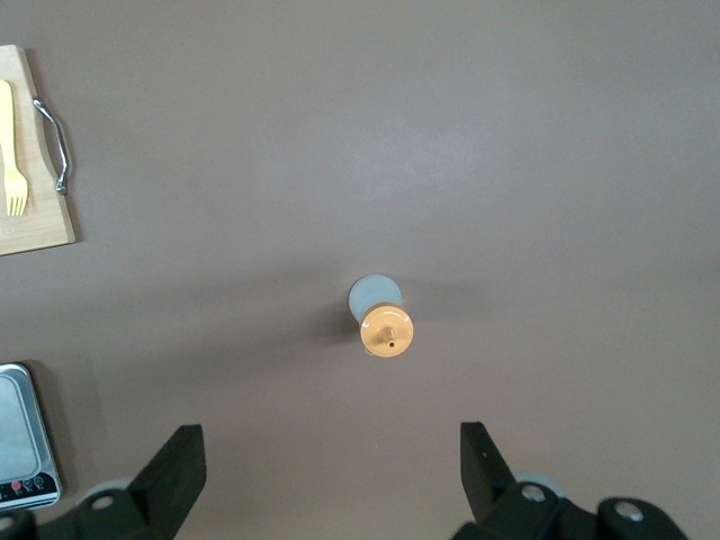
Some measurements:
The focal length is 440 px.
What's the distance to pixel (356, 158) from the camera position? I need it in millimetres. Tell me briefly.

The range from the camera to pixel (356, 158) is 563 millimetres.

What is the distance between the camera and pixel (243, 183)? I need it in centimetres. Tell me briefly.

From the viewpoint of this photo, pixel (243, 183) is 56.2 centimetres away.

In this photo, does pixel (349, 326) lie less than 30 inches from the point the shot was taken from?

Yes

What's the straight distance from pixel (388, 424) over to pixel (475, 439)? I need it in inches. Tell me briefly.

Measured in 3D, the distance from pixel (388, 424) to pixel (475, 439) is 19.9 inches.

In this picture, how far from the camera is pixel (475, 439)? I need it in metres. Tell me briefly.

Pixel (475, 439) has a depth from the camera of 0.137 metres.

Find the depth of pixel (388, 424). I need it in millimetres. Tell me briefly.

Pixel (388, 424) appears at a camera distance of 615 millimetres.

